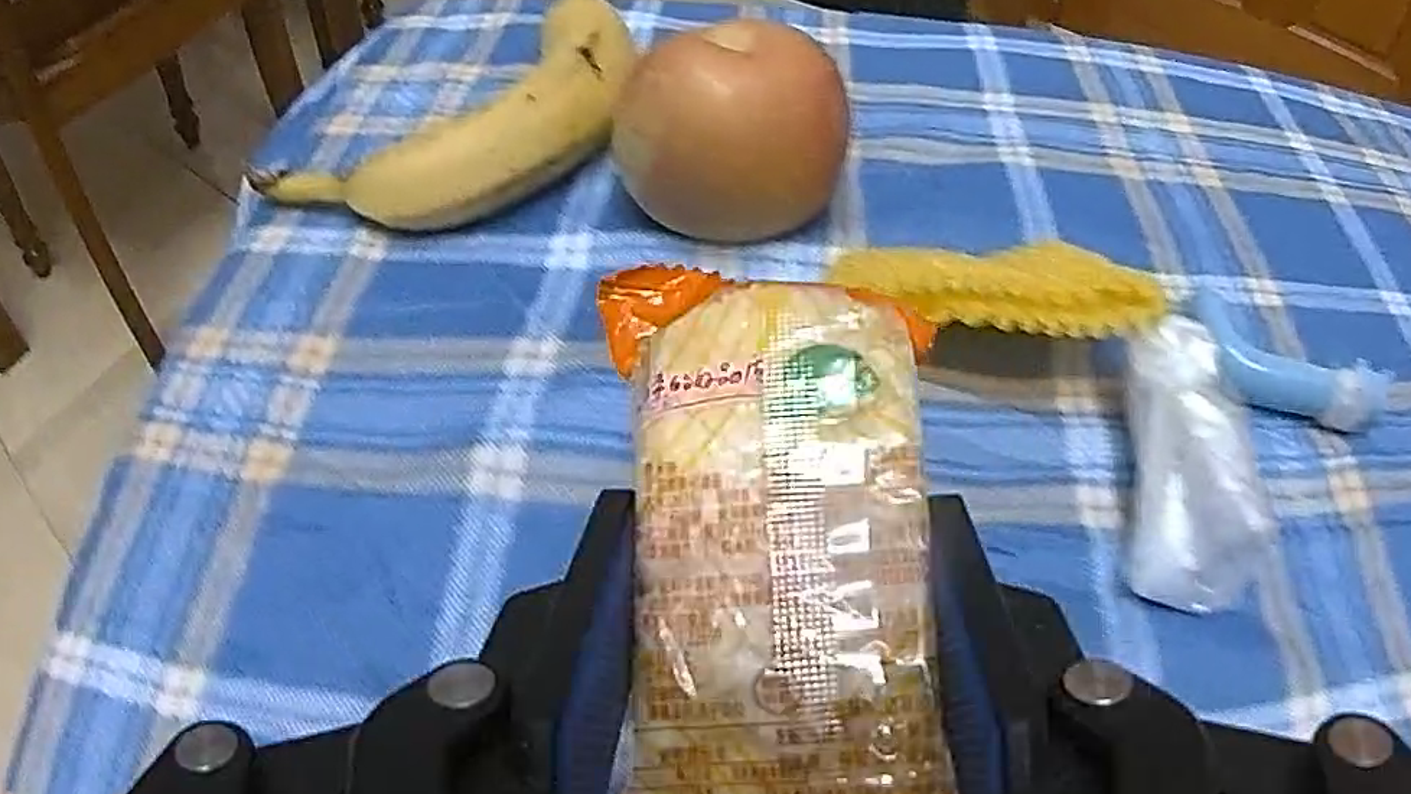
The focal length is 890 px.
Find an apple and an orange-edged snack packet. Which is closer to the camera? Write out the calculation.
Apple: pixel (732, 126), depth ≈ 23.3 cm
Orange-edged snack packet: pixel (789, 607), depth ≈ 10.0 cm
Depths: 10.0 < 23.3
Closer: orange-edged snack packet
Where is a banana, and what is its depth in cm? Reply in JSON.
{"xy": [486, 159], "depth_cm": 25.5}
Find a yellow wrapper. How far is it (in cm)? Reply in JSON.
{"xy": [1006, 292], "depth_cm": 21.0}
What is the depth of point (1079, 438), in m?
0.225
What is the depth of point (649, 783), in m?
0.093
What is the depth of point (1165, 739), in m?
0.067
